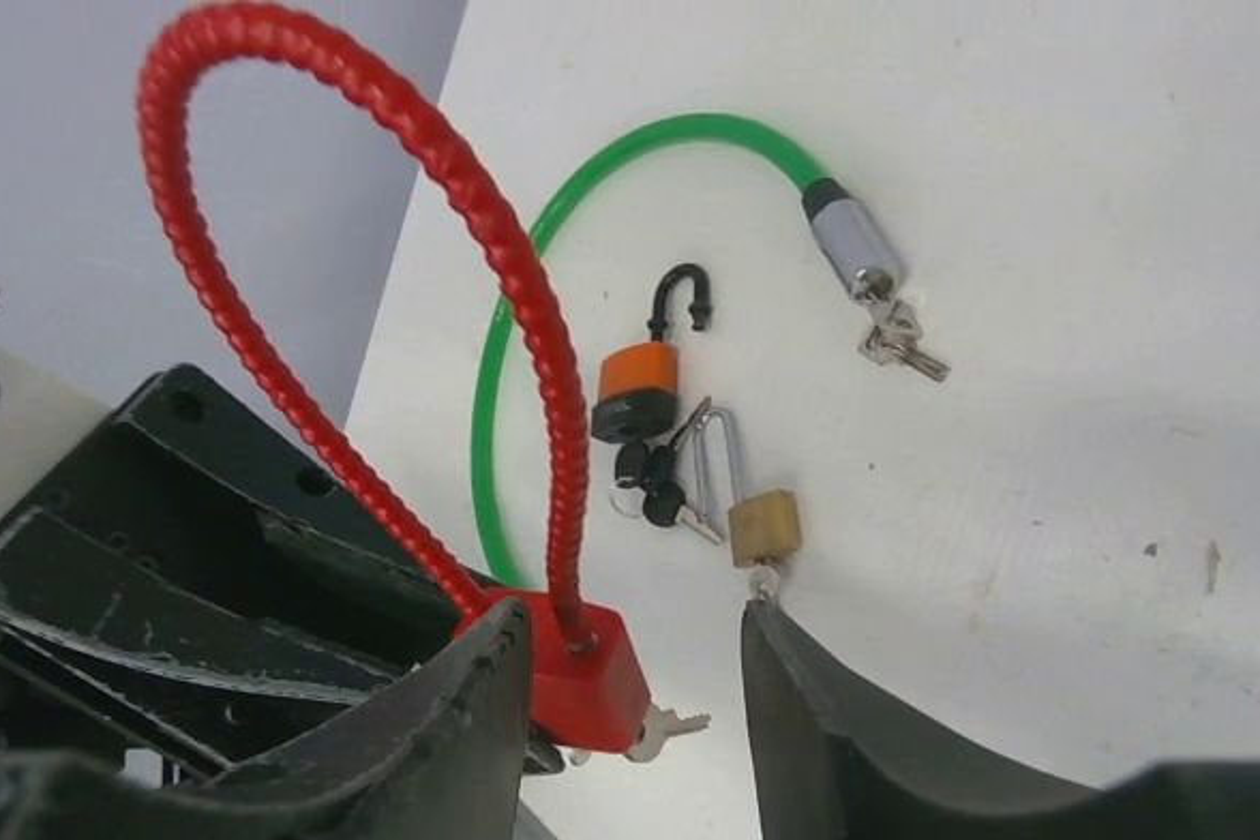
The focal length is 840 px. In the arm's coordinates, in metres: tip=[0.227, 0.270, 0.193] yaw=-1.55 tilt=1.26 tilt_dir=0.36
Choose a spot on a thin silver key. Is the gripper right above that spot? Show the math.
Thin silver key: pixel (665, 723)
Going straight down, the gripper lands at: (1035, 661)
Error right in the image: about -0.030 m
Error up in the image: about -0.018 m
Image right, in the arm's axes = (cos(yaw), sin(yaw)) = (cos(-1.55), sin(-1.55)) = (0.021, -1.000)
Image up, in the arm's axes = (-sin(yaw), cos(yaw)) = (1.000, 0.021)
Move = error right * image right + error up * image up = -0.030 * (0.021, -1.000) + (-0.018) * (1.000, 0.021) = (-0.019, 0.030) m
Goal = tip + move = (0.227, 0.270) + (-0.019, 0.030) = (0.208, 0.300) m
Distance to move = sqrt((-0.019)^2 + 0.030^2) = 0.036 m
Lined up (within 0.02 m)? 0.036 >= 0.02, so no
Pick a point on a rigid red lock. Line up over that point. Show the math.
Rigid red lock: pixel (592, 697)
Going straight down, the gripper lands at: (1035, 661)
Error right in the image: about -0.017 m
Error up in the image: about -0.014 m
Image right, in the arm's axes = (cos(yaw), sin(yaw)) = (cos(-1.55), sin(-1.55)) = (0.021, -1.000)
Image up, in the arm's axes = (-sin(yaw), cos(yaw)) = (1.000, 0.021)
Move = error right * image right + error up * image up = -0.017 * (0.021, -1.000) + (-0.014) * (1.000, 0.021) = (-0.014, 0.017) m
Goal = tip + move = (0.227, 0.270) + (-0.014, 0.017) = (0.213, 0.287) m
Distance to move = sqrt((-0.014)^2 + 0.017^2) = 0.022 m
Lined up before moving (within 0.02 m)? 0.022 >= 0.02, so no
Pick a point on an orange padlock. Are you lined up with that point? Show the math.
Orange padlock: pixel (639, 376)
Going straight down, the gripper lands at: (1035, 661)
Error right in the image: about -0.161 m
Error up in the image: about 0.140 m
Image right, in the arm's axes = (cos(yaw), sin(yaw)) = (cos(-1.55), sin(-1.55)) = (0.021, -1.000)
Image up, in the arm's axes = (-sin(yaw), cos(yaw)) = (1.000, 0.021)
Move = error right * image right + error up * image up = -0.161 * (0.021, -1.000) + 0.140 * (1.000, 0.021) = (0.137, 0.164) m
Goal = tip + move = (0.227, 0.270) + (0.137, 0.164) = (0.364, 0.434) m
Distance to move = sqrt(0.137^2 + 0.164^2) = 0.214 m
Lined up (within 0.02 m)? 0.214 >= 0.02, so no
